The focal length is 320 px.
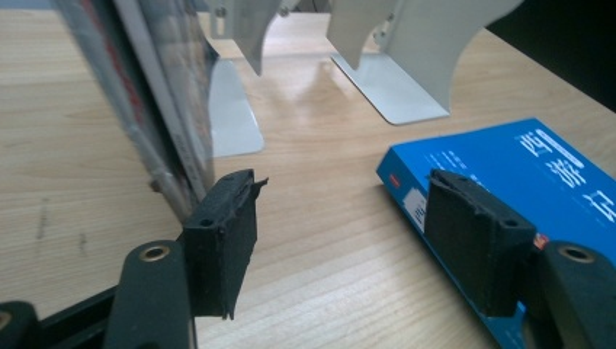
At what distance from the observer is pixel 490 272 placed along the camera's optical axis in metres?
0.07

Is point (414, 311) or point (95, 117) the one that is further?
point (95, 117)

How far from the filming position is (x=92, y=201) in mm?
201

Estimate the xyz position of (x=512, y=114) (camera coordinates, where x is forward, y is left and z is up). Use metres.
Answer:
(0.384, -0.249, 0.074)

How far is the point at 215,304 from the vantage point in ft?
0.24

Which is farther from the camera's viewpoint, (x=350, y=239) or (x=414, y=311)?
(x=350, y=239)

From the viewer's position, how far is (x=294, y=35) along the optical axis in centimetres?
40.6

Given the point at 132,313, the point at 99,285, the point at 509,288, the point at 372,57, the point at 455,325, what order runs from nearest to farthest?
1. the point at 132,313
2. the point at 509,288
3. the point at 99,285
4. the point at 455,325
5. the point at 372,57

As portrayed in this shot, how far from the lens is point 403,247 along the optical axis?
0.736 feet

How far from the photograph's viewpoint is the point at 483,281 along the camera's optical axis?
73mm

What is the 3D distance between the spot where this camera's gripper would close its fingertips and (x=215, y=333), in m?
0.11

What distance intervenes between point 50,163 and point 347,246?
21.1 cm

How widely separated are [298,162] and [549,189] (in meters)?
0.19

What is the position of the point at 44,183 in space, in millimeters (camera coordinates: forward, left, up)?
(203, 171, -6)

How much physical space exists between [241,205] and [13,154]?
0.739 ft

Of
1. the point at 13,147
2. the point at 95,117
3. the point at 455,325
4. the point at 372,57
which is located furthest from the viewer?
the point at 372,57

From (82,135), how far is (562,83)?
24.37 inches

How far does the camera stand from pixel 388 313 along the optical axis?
0.19 m

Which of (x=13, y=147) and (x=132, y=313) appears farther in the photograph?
(x=13, y=147)

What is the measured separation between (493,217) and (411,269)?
6.12 inches

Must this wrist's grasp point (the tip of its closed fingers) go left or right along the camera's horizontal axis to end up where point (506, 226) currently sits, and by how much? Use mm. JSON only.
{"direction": "right", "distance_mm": 34}

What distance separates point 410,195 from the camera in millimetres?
217

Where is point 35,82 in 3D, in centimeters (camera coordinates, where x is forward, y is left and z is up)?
(26.0, 22.7, 7.7)

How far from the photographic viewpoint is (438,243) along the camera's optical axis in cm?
9.3

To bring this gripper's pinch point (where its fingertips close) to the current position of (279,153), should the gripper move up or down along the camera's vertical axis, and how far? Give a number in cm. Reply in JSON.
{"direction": "up", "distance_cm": 2.5}

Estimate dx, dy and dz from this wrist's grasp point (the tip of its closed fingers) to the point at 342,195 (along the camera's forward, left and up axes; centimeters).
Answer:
(13.2, -1.6, -0.9)

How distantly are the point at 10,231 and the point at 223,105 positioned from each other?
0.17 meters
